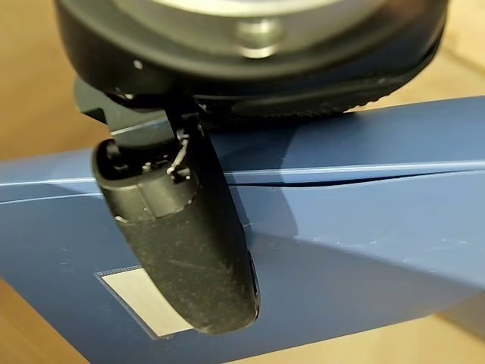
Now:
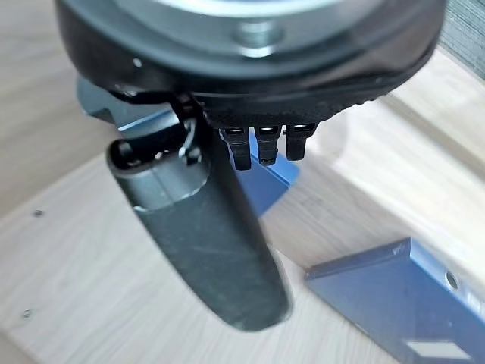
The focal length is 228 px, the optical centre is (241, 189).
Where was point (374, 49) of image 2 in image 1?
on the gripper
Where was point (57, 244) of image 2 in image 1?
hidden
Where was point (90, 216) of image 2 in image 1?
hidden
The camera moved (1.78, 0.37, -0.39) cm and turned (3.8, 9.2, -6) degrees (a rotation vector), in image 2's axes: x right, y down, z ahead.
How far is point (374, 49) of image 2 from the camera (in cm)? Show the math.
Same point in image 1: it moves with the camera, so can't triangulate
Depth by eye ≈ 4.4 cm
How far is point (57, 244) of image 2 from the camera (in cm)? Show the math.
Same point in image 1: hidden, so can't triangulate
Depth by eye ≈ 33.9 cm
